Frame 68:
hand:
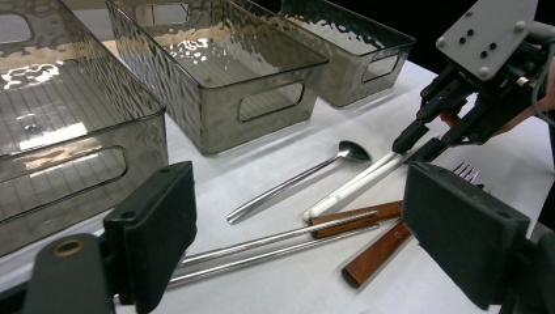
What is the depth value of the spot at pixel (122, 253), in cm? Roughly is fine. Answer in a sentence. The distance between the camera and the spot at pixel (122, 253) comes out to 6 cm.
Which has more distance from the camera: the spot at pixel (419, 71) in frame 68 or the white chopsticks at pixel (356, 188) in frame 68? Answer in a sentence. Seen from the camera, of the white chopsticks at pixel (356, 188) in frame 68 and the spot at pixel (419, 71) in frame 68 the further one is the spot at pixel (419, 71) in frame 68.
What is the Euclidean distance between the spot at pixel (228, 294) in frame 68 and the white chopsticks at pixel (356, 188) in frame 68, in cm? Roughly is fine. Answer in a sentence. Measured point to point, the spot at pixel (228, 294) in frame 68 and the white chopsticks at pixel (356, 188) in frame 68 are 15 cm apart.
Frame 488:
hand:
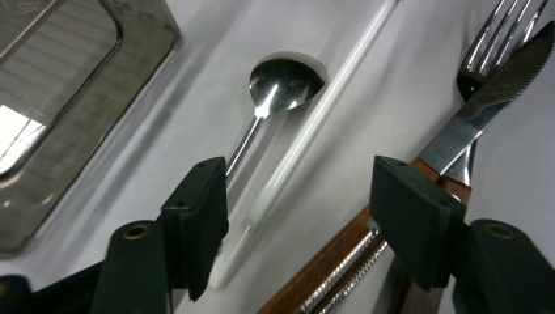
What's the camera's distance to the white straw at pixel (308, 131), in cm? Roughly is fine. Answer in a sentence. The camera is separated from the white straw at pixel (308, 131) by 15 cm.
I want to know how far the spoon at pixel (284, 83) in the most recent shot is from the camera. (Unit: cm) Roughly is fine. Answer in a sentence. From where the picture was taken, the spoon at pixel (284, 83) in the most recent shot is about 14 cm away.
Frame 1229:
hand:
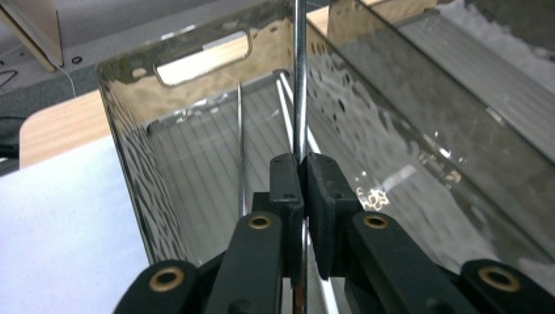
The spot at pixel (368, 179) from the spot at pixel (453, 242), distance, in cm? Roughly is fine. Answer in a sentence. The actual distance between the spot at pixel (368, 179) and the spot at pixel (453, 242) is close to 7 cm.
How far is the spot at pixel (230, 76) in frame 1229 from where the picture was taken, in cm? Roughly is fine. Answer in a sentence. The spot at pixel (230, 76) in frame 1229 lies at roughly 27 cm from the camera.
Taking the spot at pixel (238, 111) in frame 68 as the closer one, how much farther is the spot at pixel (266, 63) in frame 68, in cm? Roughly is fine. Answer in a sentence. Behind the spot at pixel (238, 111) in frame 68, at a greater camera distance, sits the spot at pixel (266, 63) in frame 68, by 13 cm.
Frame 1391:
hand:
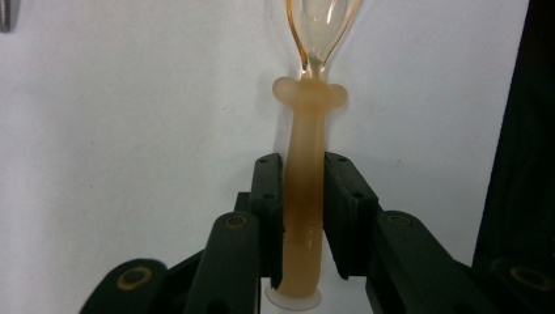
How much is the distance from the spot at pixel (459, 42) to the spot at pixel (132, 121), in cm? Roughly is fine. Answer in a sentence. In the real scene, the spot at pixel (459, 42) and the spot at pixel (132, 121) are separated by 12 cm, point to point.
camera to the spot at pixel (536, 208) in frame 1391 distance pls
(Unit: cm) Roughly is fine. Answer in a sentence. The z-distance from the camera to the spot at pixel (536, 208) in frame 1391 is 11 cm.
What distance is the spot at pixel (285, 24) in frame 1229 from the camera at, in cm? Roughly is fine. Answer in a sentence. The spot at pixel (285, 24) in frame 1229 sits 25 cm from the camera.
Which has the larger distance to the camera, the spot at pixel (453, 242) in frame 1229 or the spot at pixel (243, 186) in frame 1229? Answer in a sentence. When the spot at pixel (453, 242) in frame 1229 and the spot at pixel (243, 186) in frame 1229 are compared by camera distance, the farther is the spot at pixel (243, 186) in frame 1229.
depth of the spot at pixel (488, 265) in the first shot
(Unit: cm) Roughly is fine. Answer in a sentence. Relative to the camera, the spot at pixel (488, 265) in the first shot sits at a depth of 7 cm.
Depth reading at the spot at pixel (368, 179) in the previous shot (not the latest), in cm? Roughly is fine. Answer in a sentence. From where the picture was taken, the spot at pixel (368, 179) in the previous shot (not the latest) is about 22 cm away.
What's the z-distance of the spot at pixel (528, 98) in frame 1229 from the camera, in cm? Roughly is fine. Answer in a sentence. The estimated depth of the spot at pixel (528, 98) in frame 1229 from the camera is 26 cm.
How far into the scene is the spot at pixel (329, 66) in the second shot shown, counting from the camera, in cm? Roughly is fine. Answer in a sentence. In camera coordinates, the spot at pixel (329, 66) in the second shot shown has a depth of 16 cm.
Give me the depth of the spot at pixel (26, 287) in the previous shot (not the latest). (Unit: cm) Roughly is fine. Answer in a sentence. The spot at pixel (26, 287) in the previous shot (not the latest) has a depth from the camera of 20 cm.
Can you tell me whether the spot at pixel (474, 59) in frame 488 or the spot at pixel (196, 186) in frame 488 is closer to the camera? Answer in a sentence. From the camera's viewpoint, the closer of the spot at pixel (474, 59) in frame 488 and the spot at pixel (196, 186) in frame 488 is the spot at pixel (196, 186) in frame 488.
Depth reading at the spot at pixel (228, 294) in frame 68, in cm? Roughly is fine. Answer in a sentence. The depth of the spot at pixel (228, 294) in frame 68 is 19 cm.
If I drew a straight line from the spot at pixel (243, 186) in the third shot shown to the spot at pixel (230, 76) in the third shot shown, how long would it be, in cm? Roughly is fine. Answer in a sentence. As the crow flies, the spot at pixel (243, 186) in the third shot shown to the spot at pixel (230, 76) in the third shot shown is 11 cm.
